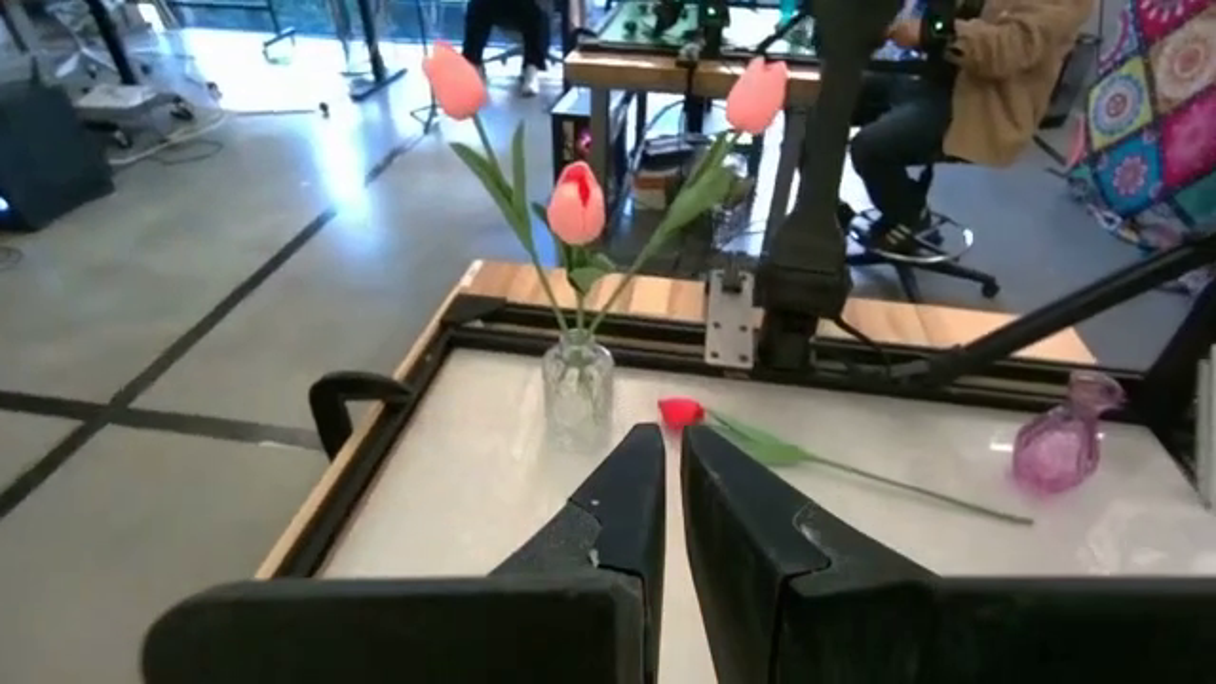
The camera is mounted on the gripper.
> Would a student be correct in claiming the camera is closer to the red tulip located at x=681, y=411 than to the salmon tulip located at x=453, y=76?
No.
> Moving straight at a fixed speed, which of the red tulip located at x=681, y=411 or the pale pink tulip located at x=576, y=202 would take the camera more seconds to touch?
The red tulip.
> If a waterline drawn on the image rose steadily from its bottom edge, which of the pale pink tulip located at x=576, y=202 or the salmon tulip located at x=453, y=76 would it reach last?
The salmon tulip.
> If the wrist camera were aimed at the salmon tulip located at x=453, y=76, which way should it pan to aim at the red tulip located at x=681, y=411, right or left?
Right.
> If a box is put right beside the red tulip located at x=681, y=411 on its right-hand side in the picture, is it horizontally closer to the salmon tulip located at x=453, y=76 than the red tulip located at x=681, y=411 is?
No.
